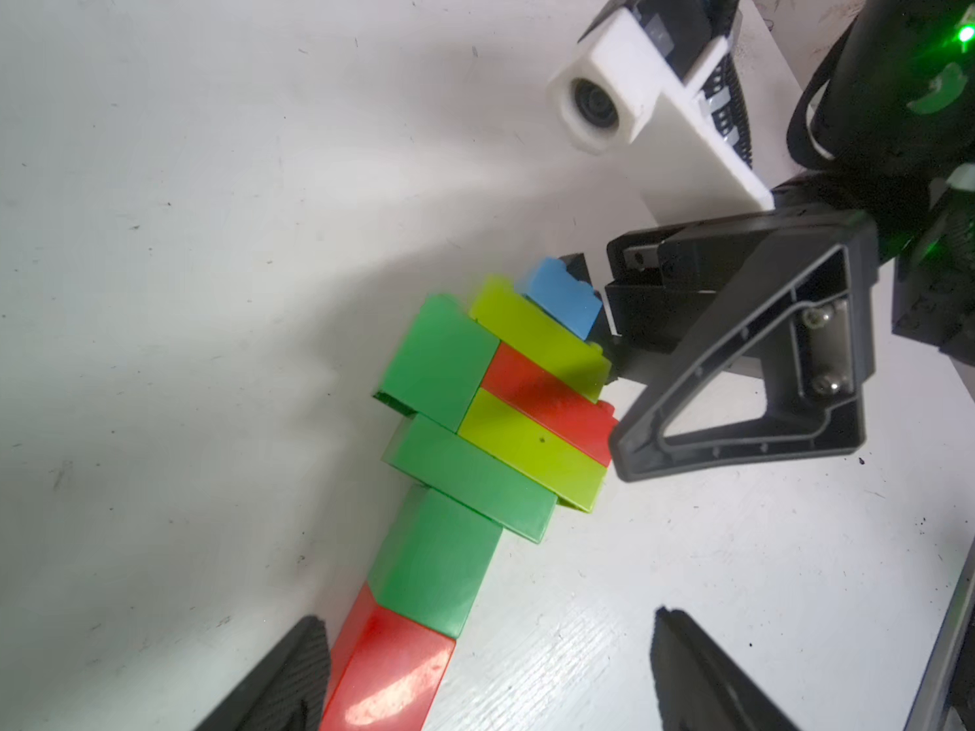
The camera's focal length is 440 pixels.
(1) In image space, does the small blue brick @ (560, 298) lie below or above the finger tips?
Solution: Above.
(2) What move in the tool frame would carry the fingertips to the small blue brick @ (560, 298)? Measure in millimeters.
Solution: 27 to the right / 35 up / 119 forward
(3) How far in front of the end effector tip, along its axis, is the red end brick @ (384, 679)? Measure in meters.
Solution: 0.027
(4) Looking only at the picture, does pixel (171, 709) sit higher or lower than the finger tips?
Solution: Lower.
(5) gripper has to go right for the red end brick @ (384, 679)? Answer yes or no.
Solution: No.
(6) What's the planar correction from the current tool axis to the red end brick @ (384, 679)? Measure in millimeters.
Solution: 37 to the left / 59 down
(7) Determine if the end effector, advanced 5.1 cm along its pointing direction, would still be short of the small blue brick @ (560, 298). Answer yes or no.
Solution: Yes.
